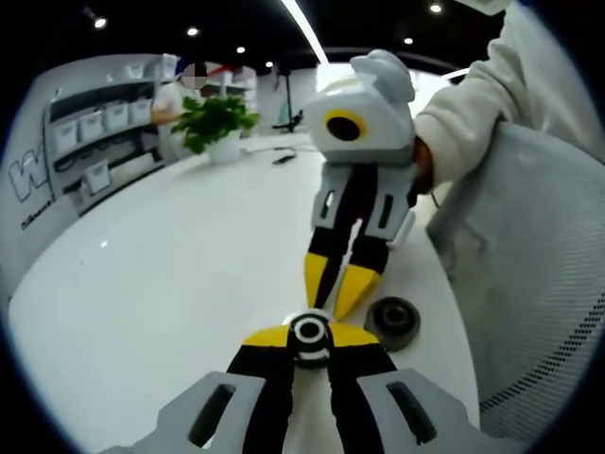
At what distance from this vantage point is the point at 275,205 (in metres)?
0.33

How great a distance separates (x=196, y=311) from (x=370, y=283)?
15.1 centimetres

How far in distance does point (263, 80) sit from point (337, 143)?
15.999 ft

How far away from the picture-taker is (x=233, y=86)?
2.70m

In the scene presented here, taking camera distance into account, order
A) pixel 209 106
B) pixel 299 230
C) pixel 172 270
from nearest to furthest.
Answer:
pixel 172 270 → pixel 299 230 → pixel 209 106

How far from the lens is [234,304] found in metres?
0.16

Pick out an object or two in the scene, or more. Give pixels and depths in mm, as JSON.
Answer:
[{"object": "wheel", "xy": [311, 331], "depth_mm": 123}]

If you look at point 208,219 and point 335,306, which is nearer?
point 335,306

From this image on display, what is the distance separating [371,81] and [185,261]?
0.26m

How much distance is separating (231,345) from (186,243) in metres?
0.18

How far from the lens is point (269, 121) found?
3.94m

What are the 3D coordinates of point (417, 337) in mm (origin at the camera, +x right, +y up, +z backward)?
(86, -81, -124)

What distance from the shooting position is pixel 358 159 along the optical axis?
149 mm

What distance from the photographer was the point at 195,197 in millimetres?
409

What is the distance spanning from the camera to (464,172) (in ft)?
0.59

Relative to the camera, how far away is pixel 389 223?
13.0 cm

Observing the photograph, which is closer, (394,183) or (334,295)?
(394,183)

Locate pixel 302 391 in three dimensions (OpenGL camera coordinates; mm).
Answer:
(-3, -101, -100)
